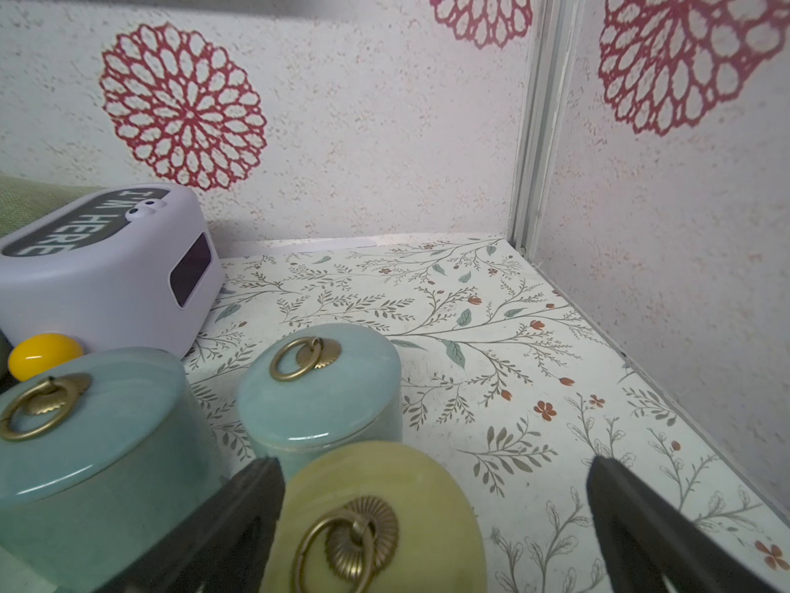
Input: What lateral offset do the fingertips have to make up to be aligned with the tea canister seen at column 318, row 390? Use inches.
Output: The lateral offset of the tea canister seen at column 318, row 390 from the gripper fingertips is 2.1 in left.
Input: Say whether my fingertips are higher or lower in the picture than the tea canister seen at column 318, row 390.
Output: In the picture, the fingertips appear lower than the tea canister seen at column 318, row 390.
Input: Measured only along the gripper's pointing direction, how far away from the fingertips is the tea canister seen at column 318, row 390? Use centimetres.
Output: To be level with the tea canister seen at column 318, row 390, the gripper must still advance 5.4 cm.
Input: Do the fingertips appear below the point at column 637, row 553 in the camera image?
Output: No.
